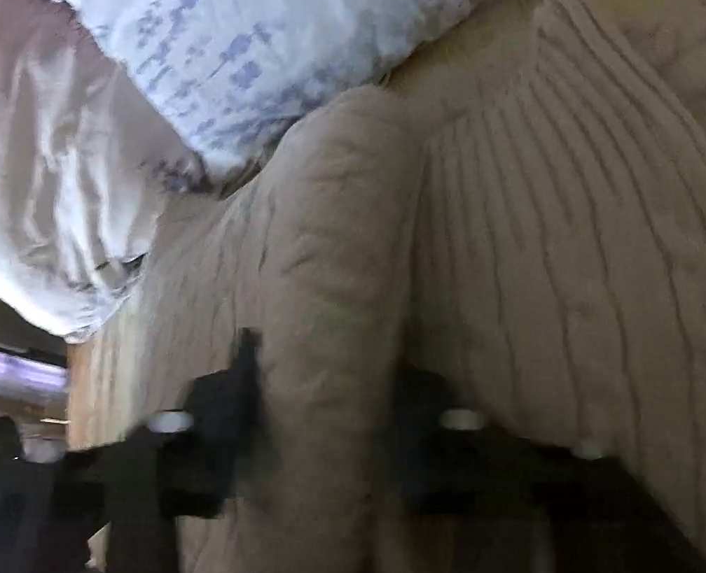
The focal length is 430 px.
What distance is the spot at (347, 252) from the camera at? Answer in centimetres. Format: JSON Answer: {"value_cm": 10.0}
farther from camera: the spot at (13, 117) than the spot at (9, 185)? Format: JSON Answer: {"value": false}
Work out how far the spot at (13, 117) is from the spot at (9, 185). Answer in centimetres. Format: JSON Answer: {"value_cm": 6.8}
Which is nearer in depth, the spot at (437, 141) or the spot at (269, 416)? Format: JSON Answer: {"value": "spot at (269, 416)"}
